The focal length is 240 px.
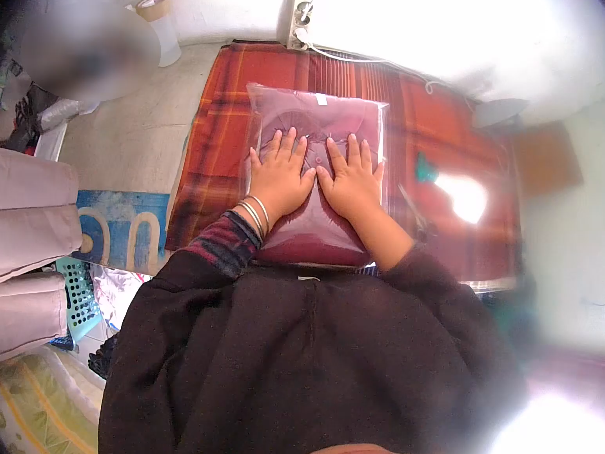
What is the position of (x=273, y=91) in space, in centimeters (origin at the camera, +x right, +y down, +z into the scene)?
(-6.0, -26.8, 42.2)

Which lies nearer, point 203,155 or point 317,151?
point 317,151

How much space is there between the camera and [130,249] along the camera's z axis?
449mm

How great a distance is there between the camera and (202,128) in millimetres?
487

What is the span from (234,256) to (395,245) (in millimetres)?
237

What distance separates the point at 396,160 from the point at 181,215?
0.505 m

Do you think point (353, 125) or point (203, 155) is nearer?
point (353, 125)

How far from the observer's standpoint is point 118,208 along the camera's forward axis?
0.454m

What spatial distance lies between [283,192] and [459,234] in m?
0.462

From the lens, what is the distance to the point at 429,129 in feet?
1.824

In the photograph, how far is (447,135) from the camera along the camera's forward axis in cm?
55.4

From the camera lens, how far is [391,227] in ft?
1.179

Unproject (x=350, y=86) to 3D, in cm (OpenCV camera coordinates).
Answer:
(12.2, -37.3, 55.3)

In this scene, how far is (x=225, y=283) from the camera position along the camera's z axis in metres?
0.305

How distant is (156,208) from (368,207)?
443 mm

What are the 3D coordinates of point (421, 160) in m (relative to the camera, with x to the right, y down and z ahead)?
(0.297, -0.171, 0.538)

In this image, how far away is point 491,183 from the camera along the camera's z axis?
545mm

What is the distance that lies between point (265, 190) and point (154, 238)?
0.979 feet

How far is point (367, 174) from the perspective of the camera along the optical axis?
1.321ft

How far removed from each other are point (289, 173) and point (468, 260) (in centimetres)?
51.0
